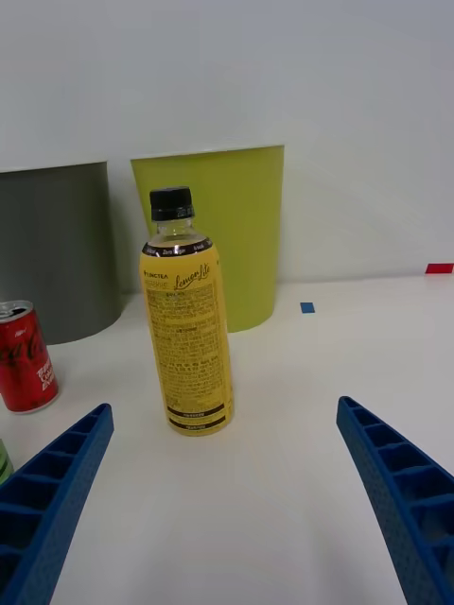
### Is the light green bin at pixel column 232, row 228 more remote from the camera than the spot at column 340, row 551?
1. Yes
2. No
1. Yes

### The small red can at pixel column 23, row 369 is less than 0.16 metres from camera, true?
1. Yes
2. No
2. No

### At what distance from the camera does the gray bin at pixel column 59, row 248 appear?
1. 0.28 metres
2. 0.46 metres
2. 0.46 metres

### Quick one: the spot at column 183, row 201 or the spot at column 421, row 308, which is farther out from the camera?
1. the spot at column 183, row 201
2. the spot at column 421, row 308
2. the spot at column 421, row 308

